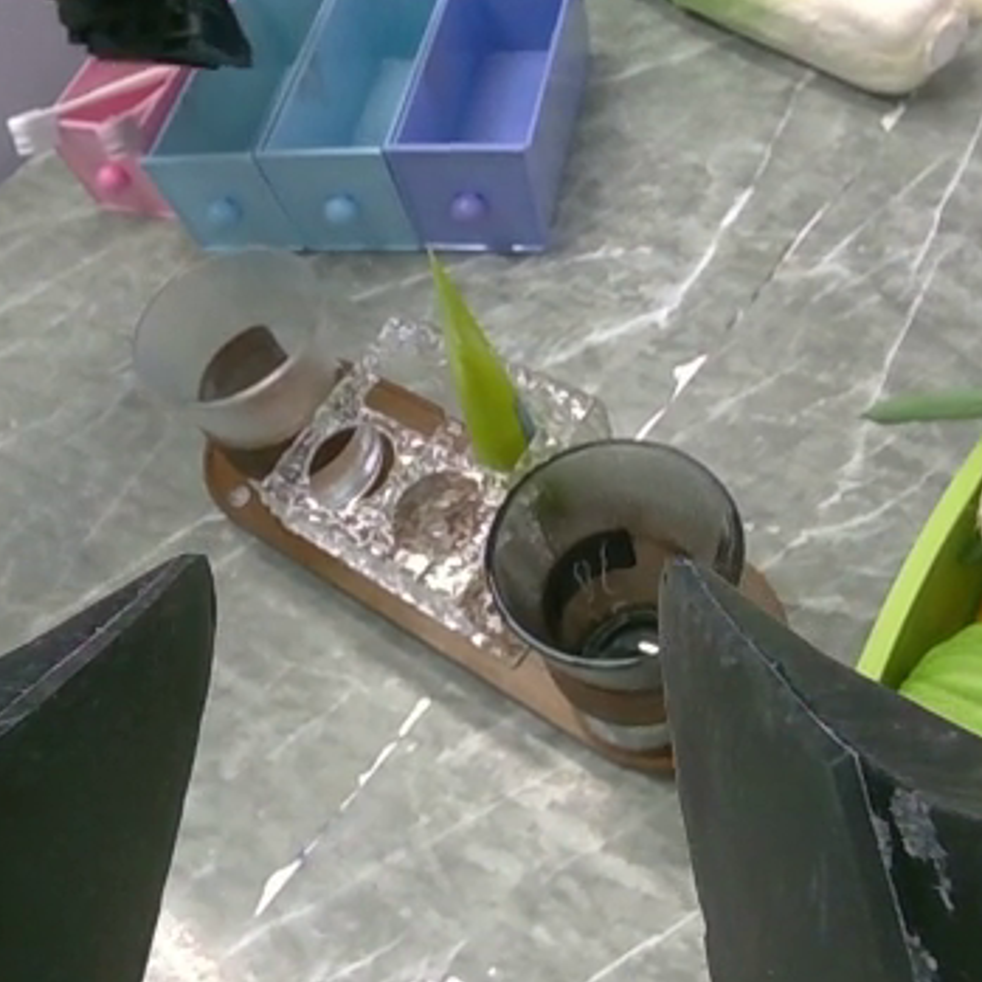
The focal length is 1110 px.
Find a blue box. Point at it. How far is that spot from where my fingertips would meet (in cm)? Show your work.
Where the fingertips would meet: at (430, 584), depth ≈ 14.9 cm
Blue box: at (496, 29), depth ≈ 68.3 cm
Ahead = object depth − fingertip depth = 68.3 − 14.9 = 53.4 cm
Right of the fingertips ≈ 2.2 cm
Down from the fingertips ≈ -27.6 cm
Straight-line distance = √(ahead² + right² + down²) = √(53.4² + 2.2² + (-27.6)²) = 60.2 cm
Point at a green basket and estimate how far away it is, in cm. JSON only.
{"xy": [946, 578], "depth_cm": 39.3}
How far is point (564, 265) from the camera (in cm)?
60.3
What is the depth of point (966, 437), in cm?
49.1
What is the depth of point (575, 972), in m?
0.415
